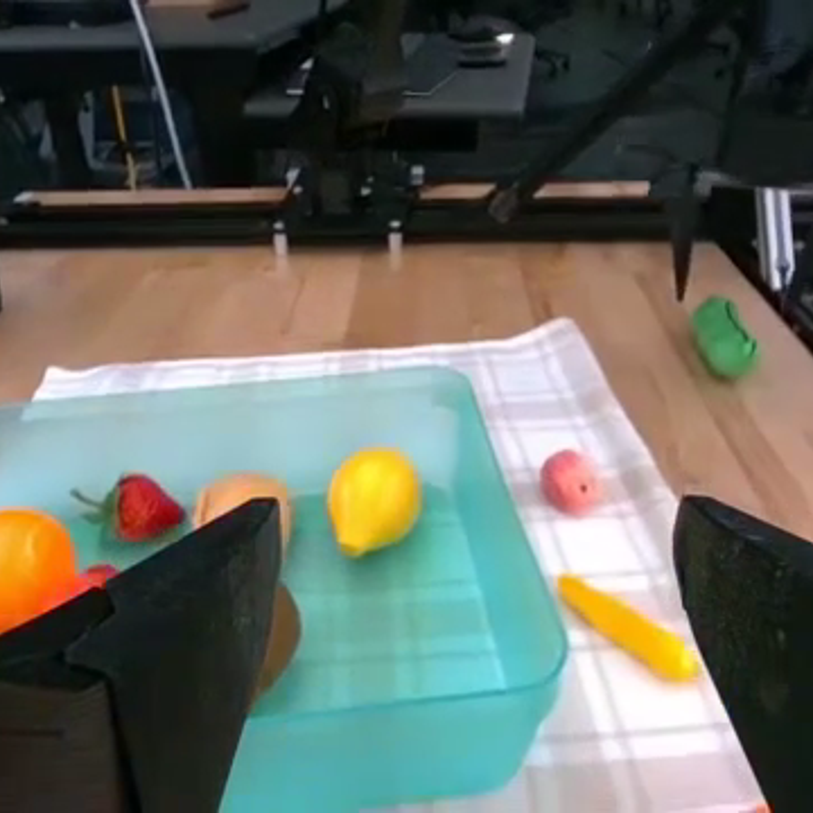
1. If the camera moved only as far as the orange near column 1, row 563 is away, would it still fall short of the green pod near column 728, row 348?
yes
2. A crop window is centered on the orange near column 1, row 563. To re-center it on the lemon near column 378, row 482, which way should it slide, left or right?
right
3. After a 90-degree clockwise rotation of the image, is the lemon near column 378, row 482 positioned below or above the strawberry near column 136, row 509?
below
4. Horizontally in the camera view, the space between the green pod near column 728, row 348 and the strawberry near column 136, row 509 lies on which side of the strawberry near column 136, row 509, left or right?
right
